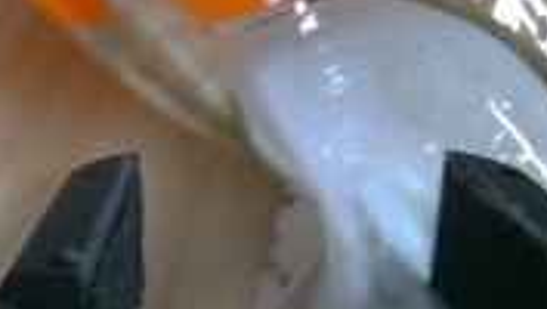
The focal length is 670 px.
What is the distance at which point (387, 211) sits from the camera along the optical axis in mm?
98

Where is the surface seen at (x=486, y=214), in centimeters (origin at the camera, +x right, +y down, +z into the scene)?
(2.6, 0.7, 8.5)

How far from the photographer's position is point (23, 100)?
0.430 ft

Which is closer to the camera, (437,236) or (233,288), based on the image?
(437,236)

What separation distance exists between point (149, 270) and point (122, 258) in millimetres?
42

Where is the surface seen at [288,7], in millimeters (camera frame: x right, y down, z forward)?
(3, -28, 128)

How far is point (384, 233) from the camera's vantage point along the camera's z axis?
9.7 centimetres

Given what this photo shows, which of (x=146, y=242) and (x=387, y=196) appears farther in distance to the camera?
(x=146, y=242)

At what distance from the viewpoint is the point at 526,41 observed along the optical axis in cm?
13.7

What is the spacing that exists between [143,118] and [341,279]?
0.065 meters

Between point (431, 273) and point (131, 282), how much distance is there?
0.042 m

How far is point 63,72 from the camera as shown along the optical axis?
138mm

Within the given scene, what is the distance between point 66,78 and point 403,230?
78 millimetres

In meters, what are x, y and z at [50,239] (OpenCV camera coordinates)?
(-0.024, 0.009, 0.071)

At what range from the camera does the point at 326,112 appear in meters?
0.103

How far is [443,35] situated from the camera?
13.1 centimetres

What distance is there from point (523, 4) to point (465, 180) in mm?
64

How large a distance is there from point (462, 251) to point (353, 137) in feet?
0.077

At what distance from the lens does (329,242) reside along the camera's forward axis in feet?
0.306

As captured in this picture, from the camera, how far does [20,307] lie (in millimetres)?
63
